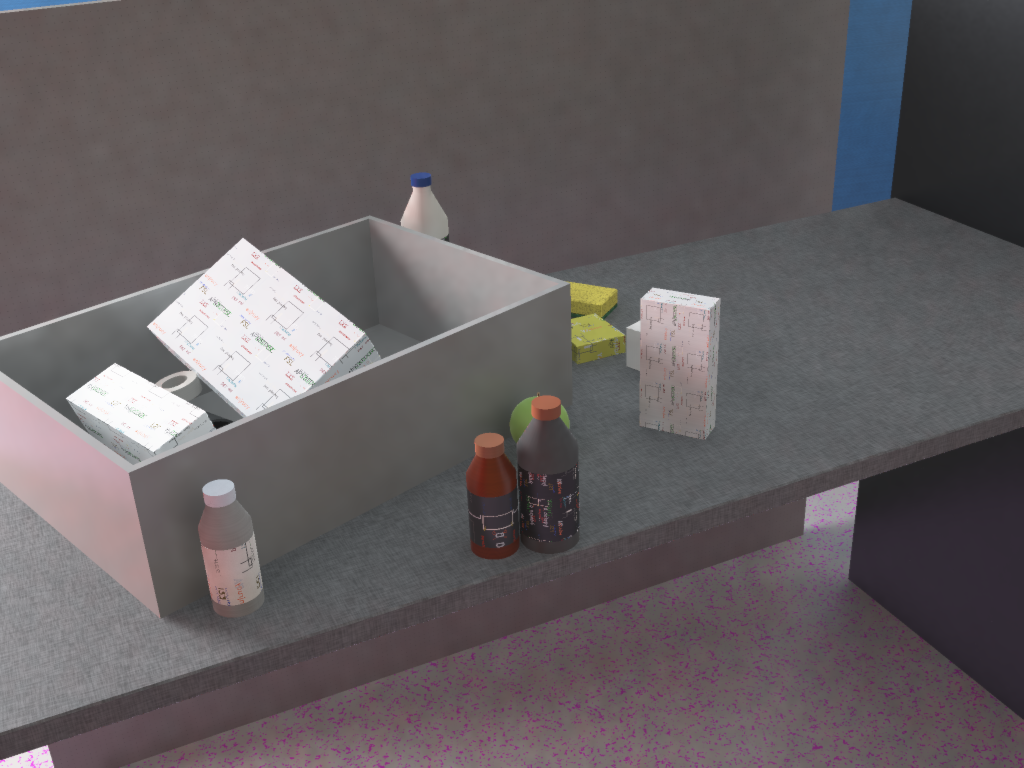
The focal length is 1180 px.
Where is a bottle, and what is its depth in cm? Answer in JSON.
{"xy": [548, 480], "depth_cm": 120.5}
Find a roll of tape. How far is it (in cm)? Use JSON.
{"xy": [182, 385], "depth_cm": 139.8}
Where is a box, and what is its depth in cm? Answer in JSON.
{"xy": [595, 339], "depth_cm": 164.9}
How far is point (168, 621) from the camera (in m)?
1.171
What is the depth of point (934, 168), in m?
2.106
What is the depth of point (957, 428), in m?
1.446
